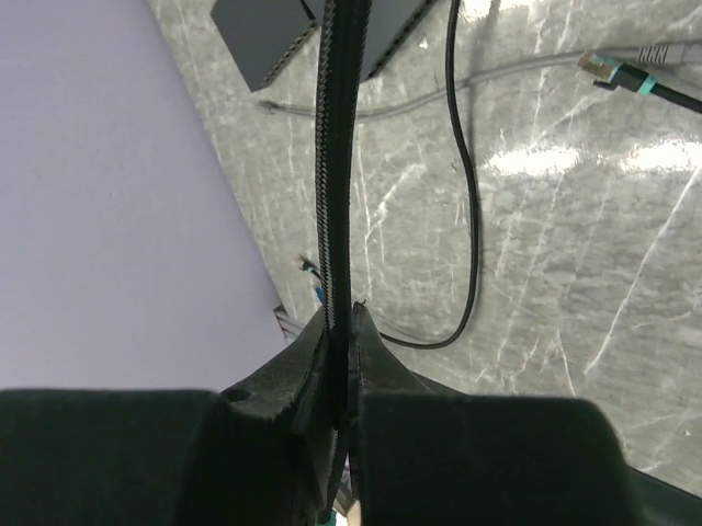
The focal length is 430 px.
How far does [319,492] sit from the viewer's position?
0.083 m

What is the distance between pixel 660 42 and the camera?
23.9cm

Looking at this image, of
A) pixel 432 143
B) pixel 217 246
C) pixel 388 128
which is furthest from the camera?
pixel 217 246

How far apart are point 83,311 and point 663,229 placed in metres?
0.784

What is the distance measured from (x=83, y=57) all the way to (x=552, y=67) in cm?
69.1

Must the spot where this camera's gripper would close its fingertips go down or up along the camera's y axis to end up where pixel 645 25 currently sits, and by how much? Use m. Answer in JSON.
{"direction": "up", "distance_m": 0.151}

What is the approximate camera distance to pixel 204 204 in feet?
2.640

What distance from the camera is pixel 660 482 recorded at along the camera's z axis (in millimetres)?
394

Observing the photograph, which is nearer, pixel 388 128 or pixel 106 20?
pixel 388 128

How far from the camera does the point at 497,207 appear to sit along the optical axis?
37.6cm

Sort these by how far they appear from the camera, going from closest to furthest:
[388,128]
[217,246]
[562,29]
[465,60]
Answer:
[562,29], [465,60], [388,128], [217,246]

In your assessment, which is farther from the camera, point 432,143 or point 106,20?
point 106,20

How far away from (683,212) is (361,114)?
11.47 inches

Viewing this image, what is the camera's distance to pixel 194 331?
0.826 metres

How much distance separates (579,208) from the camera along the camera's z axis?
322 mm

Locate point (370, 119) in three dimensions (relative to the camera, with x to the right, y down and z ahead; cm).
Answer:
(1.1, -14.3, 43.6)

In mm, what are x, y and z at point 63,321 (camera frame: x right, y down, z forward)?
(-475, 98, 685)

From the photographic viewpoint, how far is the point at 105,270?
0.715 m

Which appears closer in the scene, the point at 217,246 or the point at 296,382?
the point at 296,382

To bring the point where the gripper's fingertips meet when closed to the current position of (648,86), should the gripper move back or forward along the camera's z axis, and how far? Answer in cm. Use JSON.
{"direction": "forward", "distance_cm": 8.8}

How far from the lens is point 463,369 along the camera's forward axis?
535 millimetres

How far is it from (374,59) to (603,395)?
0.363 meters

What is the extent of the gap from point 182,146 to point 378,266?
0.453 m

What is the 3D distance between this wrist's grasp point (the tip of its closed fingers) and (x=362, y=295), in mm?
477

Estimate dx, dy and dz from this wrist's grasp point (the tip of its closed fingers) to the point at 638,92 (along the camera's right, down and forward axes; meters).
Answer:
(0.164, -0.114, 0.092)

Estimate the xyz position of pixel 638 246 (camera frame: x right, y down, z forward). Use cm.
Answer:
(19.9, -1.0, 30.3)

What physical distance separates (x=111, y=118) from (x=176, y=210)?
0.178m
